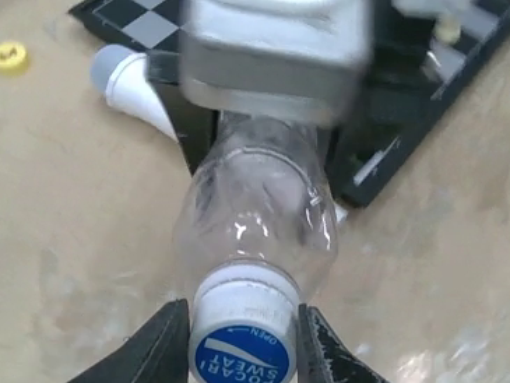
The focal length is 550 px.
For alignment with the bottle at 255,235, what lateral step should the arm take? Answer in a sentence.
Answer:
Measured left/right from the fingertips, the bottle at 255,235 sits 3 mm to the right.
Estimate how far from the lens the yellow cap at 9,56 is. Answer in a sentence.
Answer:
From the look of it, the yellow cap at 9,56 is 463 mm from the camera.
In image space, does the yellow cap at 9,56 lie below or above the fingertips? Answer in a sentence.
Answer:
In the shot, the yellow cap at 9,56 is above the fingertips.
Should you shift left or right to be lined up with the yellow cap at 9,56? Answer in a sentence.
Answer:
For alignment with the yellow cap at 9,56, the direction of travel is left.
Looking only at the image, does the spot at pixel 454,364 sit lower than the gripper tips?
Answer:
Yes.
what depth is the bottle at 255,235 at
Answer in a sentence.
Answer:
From the viewpoint of this photo, the bottle at 255,235 is 168 mm away.
